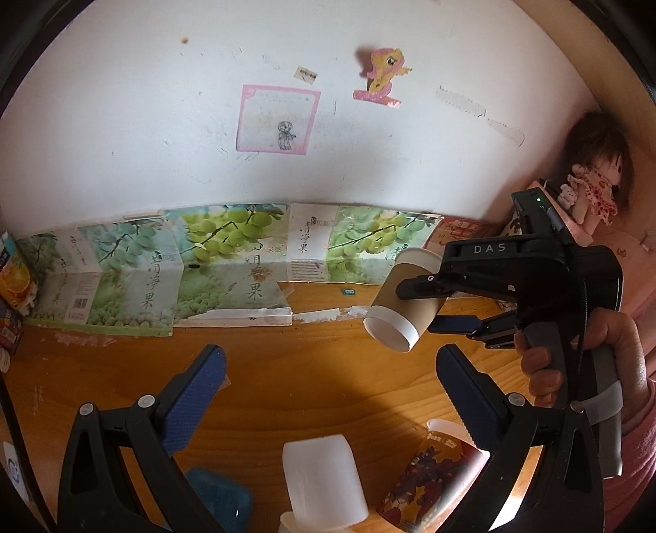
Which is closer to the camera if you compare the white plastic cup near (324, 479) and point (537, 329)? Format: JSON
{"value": "point (537, 329)"}
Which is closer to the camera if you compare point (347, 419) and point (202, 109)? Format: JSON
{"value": "point (202, 109)"}
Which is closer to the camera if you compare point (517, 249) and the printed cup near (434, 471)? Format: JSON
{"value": "point (517, 249)"}
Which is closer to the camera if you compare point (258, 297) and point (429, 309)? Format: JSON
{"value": "point (429, 309)"}
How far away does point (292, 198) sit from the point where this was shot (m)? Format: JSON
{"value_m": 0.277}
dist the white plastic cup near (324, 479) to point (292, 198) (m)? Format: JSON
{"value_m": 0.283}
